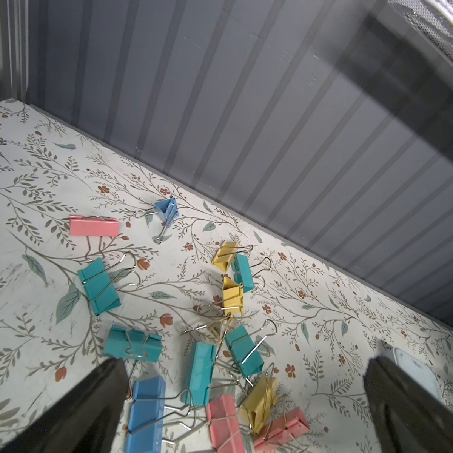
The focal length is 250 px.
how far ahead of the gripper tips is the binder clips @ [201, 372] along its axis Approx. 0.103 meters
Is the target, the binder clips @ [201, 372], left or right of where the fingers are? Left
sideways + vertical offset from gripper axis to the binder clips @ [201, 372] 0.042 meters left and 0.150 meters down
